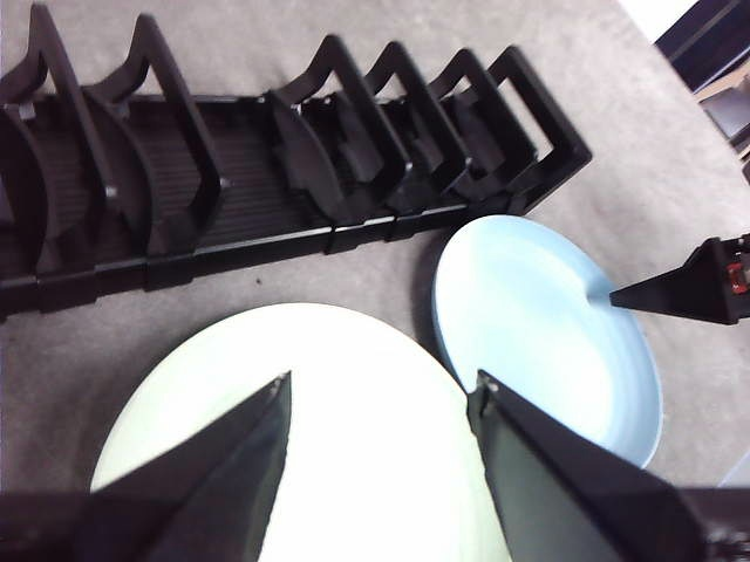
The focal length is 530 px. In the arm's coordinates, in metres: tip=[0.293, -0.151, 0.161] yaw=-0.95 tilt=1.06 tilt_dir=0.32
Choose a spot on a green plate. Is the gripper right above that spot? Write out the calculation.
Green plate: at (352, 399)
Going straight down, the gripper lands at: (230, 518)
Offset right in the image: about 0.057 m
Offset up in the image: about 0.065 m
Image right, in the arm's axes = (cos(yaw), sin(yaw)) = (cos(-0.95), sin(-0.95)) = (0.582, -0.813)
Image up, in the arm's axes = (-sin(yaw), cos(yaw)) = (0.813, 0.582)
Move = offset right * image right + offset up * image up = 0.057 * (0.582, -0.813) + 0.065 * (0.813, 0.582) = (0.086, -0.009) m
Goal = tip + move = (0.293, -0.151) + (0.086, -0.009) = (0.379, -0.160) m
Distance to move = sqrt(0.086^2 + (-0.009)^2) = 0.086 m
Lined up (within 0.02 m)? 0.086 >= 0.02, so no
